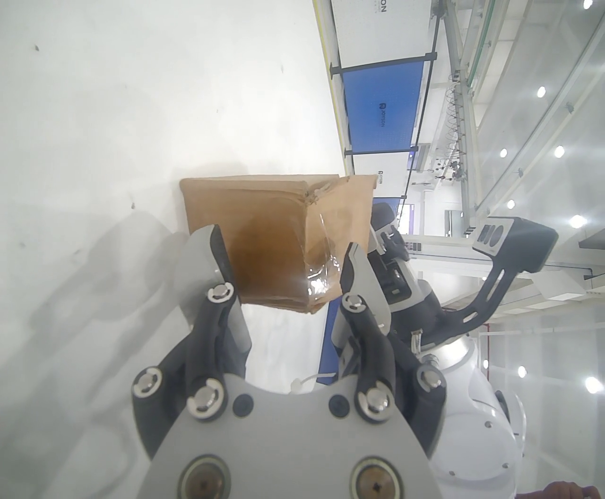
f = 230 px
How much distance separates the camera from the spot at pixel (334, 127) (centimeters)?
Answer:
50.9 cm
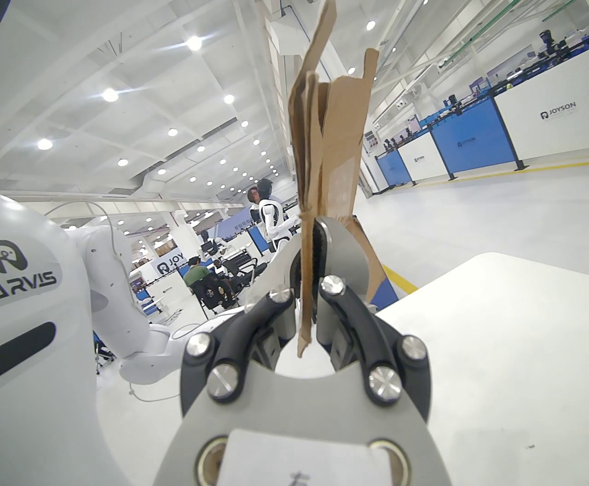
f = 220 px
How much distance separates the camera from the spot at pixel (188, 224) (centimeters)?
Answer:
600.2 cm
